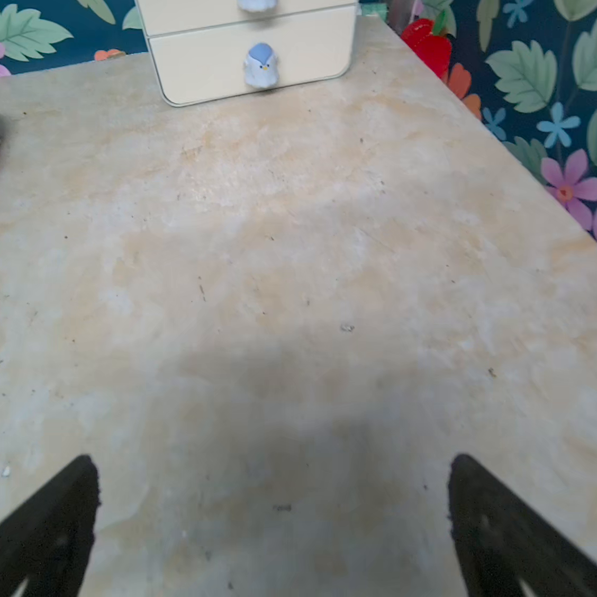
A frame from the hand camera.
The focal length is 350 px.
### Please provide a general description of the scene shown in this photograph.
The photograph looks down on a mostly bare, mottled beige surface scattered with small dark specks. A cream-coloured piece with drawers stands at the far edge, in front of a dark blue backdrop with a colourful leaf and flower pattern. Two dark, blurred gripper fingers extend into view from the lower corners.

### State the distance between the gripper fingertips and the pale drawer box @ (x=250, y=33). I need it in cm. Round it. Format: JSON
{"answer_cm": 30}

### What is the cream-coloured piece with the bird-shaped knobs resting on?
It is resting on the mottled beige surface.

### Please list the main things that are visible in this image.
Cream drawers, bird-shaped knobs, beige surface, floral backdrop, red strawberry-like item, dark gripper fingers

